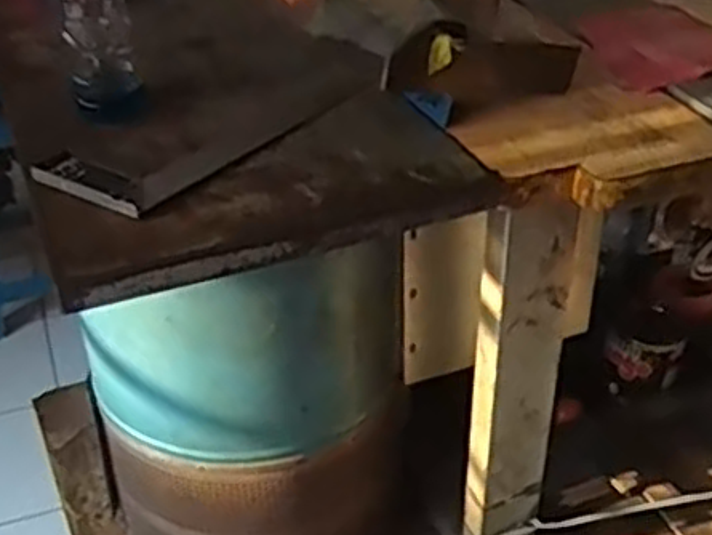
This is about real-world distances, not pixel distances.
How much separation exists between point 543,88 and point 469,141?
0.116 metres

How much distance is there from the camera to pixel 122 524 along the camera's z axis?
1.552m

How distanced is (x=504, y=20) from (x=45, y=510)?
1159mm

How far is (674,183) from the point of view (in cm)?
78.4

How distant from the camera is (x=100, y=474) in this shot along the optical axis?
1647mm

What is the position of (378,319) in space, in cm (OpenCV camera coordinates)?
(2.9, 6.9, 121.9)

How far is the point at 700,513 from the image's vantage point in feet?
5.024

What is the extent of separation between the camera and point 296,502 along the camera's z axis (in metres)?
1.313

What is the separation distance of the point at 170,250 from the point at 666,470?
4.352 feet

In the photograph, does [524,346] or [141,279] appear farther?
[524,346]

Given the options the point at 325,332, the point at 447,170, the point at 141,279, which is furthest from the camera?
the point at 325,332

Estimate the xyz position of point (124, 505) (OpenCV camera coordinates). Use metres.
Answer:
(-0.387, 0.399, 1.562)

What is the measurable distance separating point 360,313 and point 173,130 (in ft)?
1.358

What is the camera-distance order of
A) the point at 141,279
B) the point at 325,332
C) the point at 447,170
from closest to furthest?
the point at 141,279 < the point at 447,170 < the point at 325,332

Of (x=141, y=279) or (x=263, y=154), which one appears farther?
(x=263, y=154)

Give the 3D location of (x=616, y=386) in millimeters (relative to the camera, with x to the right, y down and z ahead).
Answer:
(485, 224, 1747)

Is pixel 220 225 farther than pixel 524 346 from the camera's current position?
No

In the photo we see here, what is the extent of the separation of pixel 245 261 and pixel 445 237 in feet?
1.919

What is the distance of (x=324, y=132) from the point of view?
2.730ft

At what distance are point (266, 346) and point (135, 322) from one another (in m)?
0.158

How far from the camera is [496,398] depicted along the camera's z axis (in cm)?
122.3

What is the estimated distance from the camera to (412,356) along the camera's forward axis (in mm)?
1342

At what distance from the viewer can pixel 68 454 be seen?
5.604ft
